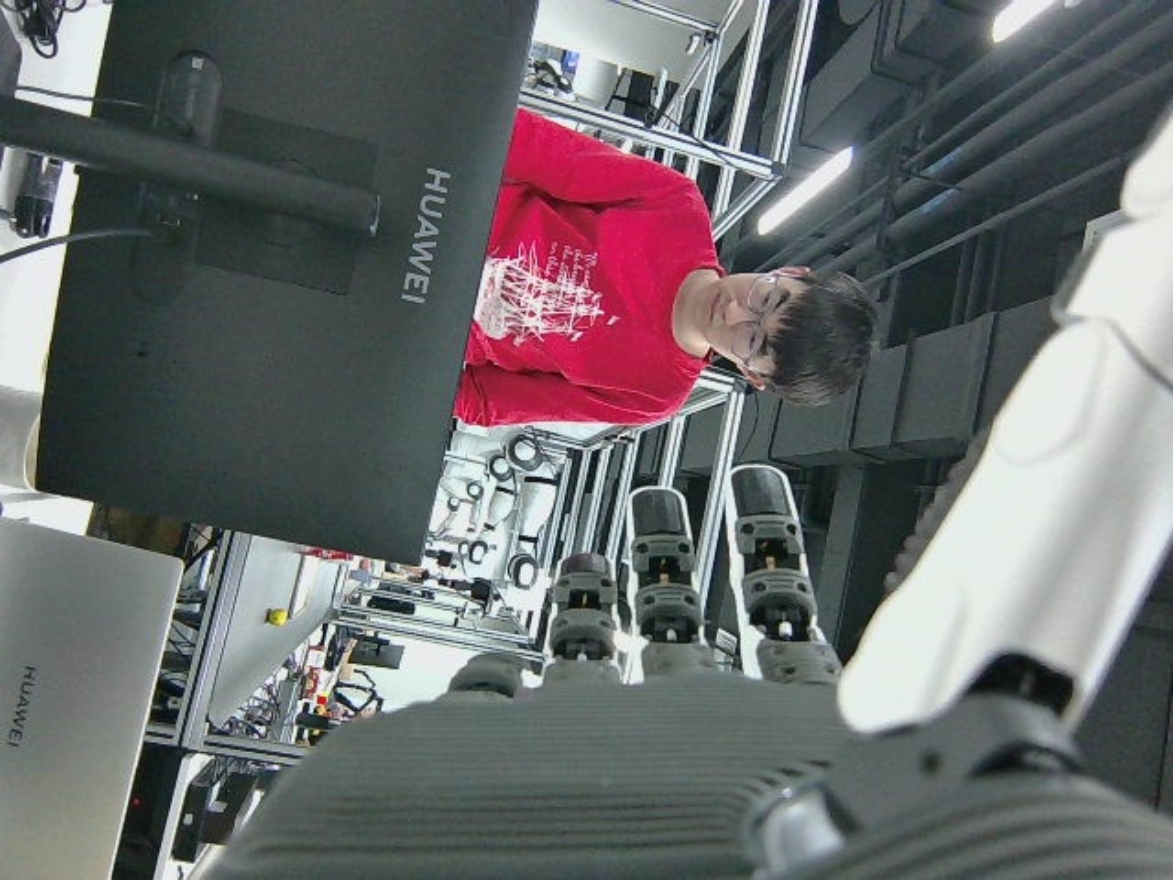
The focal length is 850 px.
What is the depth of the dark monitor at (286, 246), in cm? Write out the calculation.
True size ≈ 30.9 cm
Edge pixels: (76, 206), (477, 283)
Size in the image = sqrt((477 - 76)^2 + (283 - 206)^2) = 408 px
Depth = focal length * true size / size in the image = 850 * 30.9 / 408 = 64.4 cm
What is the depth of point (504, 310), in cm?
132.3
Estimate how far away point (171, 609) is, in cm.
72.2
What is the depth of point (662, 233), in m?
1.310
